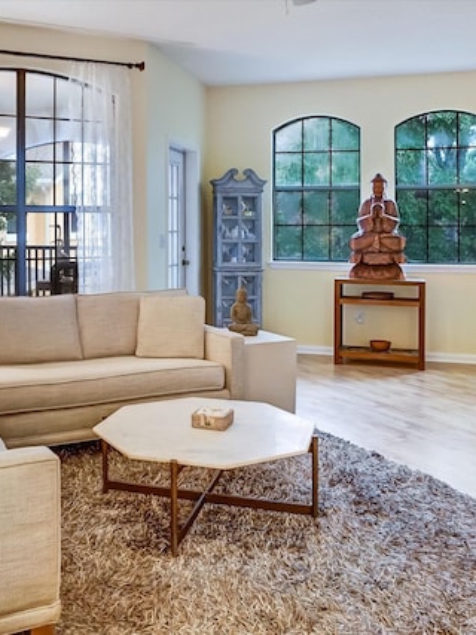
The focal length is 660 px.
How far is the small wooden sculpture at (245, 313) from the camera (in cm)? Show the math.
Opposite edges: (239, 286), (255, 336)
Actual size ≈ 34.1 cm
Apparent size = √((255 - 239)² + (336 - 286)²) = 52 px
Distance from the camera = focal length · actual size / apparent size = 660 · 34.1 / 52 = 432.8 cm
